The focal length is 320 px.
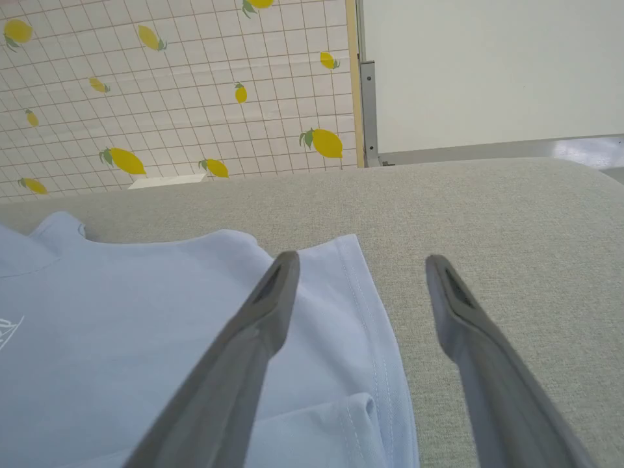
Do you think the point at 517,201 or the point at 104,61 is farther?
the point at 104,61

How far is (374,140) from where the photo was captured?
97.4 cm

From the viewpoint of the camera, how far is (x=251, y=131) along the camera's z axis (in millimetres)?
910

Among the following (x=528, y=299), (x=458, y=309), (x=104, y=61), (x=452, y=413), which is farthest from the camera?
(x=104, y=61)

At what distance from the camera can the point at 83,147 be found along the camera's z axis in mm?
981

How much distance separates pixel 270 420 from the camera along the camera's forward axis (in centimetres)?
18.4

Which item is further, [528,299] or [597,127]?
[597,127]

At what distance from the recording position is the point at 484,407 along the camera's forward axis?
0.060m

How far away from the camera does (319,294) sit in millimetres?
244

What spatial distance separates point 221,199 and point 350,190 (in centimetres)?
15.5

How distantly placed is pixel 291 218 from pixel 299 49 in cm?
60.9

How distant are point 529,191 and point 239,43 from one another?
0.731 meters

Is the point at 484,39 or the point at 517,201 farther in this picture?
the point at 484,39

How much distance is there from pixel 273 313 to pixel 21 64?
1.135m

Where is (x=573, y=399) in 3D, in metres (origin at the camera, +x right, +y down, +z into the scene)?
(0.154, 0.098, 0.169)

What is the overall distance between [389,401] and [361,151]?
814 millimetres

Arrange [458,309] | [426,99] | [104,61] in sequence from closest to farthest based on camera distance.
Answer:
[458,309], [104,61], [426,99]

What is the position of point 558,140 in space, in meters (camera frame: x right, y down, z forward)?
(0.858, -0.327, 1.015)

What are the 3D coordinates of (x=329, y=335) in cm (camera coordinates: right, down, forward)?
(1.2, 6.8, 21.6)

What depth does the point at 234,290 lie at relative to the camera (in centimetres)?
26.1

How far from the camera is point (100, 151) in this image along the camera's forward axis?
985 mm

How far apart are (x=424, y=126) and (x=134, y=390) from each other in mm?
1041

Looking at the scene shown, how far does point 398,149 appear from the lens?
42.30 inches
